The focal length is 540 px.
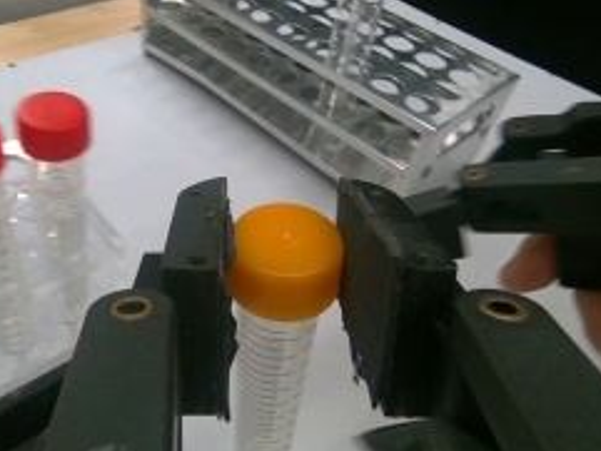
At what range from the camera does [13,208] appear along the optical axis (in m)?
0.19

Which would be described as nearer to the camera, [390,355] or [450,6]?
[390,355]

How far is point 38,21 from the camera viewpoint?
46.4cm

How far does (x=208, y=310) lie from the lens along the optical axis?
0.08m

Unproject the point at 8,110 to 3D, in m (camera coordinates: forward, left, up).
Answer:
(0.336, 0.194, 0.076)

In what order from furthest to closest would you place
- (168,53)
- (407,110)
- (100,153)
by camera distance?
(168,53)
(100,153)
(407,110)

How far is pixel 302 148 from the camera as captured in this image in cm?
34.5

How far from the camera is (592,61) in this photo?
0.99 metres

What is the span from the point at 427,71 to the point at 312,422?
20.7 cm

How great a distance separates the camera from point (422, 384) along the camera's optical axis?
8.4 centimetres

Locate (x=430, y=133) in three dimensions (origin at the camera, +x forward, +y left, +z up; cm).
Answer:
(28.4, -6.4, 4.7)

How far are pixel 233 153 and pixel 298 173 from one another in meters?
0.04

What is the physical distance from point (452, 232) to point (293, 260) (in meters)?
0.08

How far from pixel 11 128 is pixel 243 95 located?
0.15 metres

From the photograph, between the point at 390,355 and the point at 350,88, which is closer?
the point at 390,355

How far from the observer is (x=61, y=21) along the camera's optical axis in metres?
0.47

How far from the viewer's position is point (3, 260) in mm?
159

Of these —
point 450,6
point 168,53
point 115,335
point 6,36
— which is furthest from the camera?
point 450,6

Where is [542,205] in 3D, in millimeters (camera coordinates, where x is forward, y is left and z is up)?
(152, -63, 5)

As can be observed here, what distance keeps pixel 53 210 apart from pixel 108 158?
0.17m

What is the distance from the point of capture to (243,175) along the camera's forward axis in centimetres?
33.9

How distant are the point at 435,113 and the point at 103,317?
0.25m

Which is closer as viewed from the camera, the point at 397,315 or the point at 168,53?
the point at 397,315
